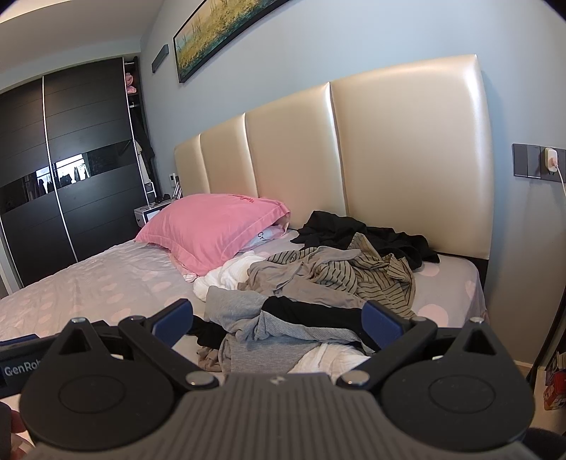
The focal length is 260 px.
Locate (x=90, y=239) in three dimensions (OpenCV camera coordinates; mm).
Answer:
(-1775, 1, 2038)

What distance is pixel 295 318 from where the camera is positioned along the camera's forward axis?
388 millimetres

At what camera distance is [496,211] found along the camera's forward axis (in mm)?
526

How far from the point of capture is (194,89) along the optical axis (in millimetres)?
1427

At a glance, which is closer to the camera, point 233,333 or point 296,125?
point 233,333

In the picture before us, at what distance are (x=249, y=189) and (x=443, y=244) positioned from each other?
855mm

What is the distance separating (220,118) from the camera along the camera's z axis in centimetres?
132.7

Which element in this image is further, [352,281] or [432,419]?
[352,281]

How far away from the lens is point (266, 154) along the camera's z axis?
40.87 inches

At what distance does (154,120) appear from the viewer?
82.22 inches

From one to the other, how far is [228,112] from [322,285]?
1.120m

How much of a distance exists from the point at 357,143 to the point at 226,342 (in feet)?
2.072

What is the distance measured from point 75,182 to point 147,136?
0.863 m

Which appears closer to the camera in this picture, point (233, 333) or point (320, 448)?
point (320, 448)

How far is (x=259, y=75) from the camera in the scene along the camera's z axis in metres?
1.007

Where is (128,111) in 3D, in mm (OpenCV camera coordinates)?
(-1491, -1253, 2095)

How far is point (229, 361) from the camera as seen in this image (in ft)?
1.412

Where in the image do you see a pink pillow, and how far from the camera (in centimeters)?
(212, 230), 93.4 centimeters
